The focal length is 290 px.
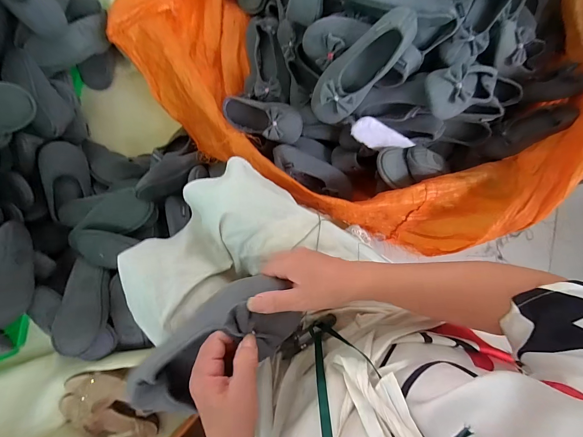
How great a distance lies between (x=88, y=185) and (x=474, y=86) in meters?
1.01

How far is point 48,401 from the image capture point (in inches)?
29.97

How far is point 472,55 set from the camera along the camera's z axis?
0.64m

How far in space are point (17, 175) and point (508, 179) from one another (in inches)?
48.40

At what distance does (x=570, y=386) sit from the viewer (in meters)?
0.18

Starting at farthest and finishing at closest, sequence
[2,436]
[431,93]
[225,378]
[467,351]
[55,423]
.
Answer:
1. [2,436]
2. [55,423]
3. [431,93]
4. [467,351]
5. [225,378]

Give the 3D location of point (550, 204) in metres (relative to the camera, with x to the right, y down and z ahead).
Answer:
(0.543, -0.030, 0.590)

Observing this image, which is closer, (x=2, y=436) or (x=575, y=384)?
(x=575, y=384)

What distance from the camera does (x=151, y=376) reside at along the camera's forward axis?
32.9cm

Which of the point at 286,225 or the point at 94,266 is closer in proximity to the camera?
the point at 286,225

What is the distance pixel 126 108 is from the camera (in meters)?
0.94

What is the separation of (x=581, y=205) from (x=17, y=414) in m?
1.84

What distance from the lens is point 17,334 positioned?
823 mm

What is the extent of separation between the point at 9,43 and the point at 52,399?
0.94 m

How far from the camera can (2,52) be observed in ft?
2.67

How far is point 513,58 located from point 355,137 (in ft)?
1.33

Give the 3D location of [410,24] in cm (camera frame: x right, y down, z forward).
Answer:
(20.8, -33.7, 50.7)

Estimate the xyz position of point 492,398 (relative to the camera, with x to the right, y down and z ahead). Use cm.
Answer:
(13.0, 11.7, 18.2)

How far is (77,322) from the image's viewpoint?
696 millimetres

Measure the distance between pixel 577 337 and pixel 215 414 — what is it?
0.31 m

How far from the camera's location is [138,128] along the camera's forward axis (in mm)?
958

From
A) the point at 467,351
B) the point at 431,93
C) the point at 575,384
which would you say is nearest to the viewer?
the point at 575,384

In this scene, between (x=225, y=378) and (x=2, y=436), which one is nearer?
(x=225, y=378)
